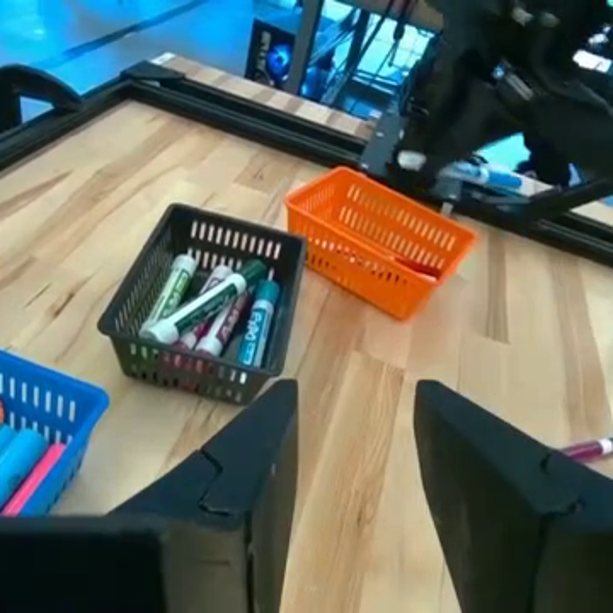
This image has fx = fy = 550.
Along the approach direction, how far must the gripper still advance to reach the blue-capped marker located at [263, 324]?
28.1 cm
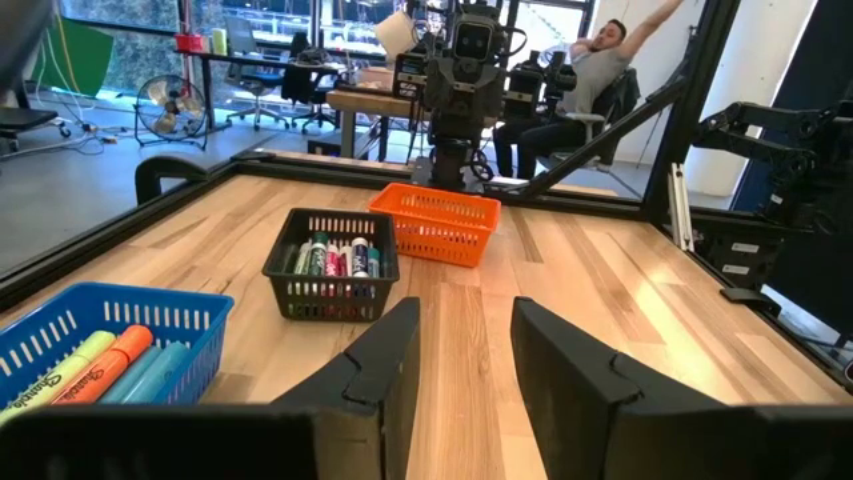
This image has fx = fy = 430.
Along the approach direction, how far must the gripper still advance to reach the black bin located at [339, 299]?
23.8 cm
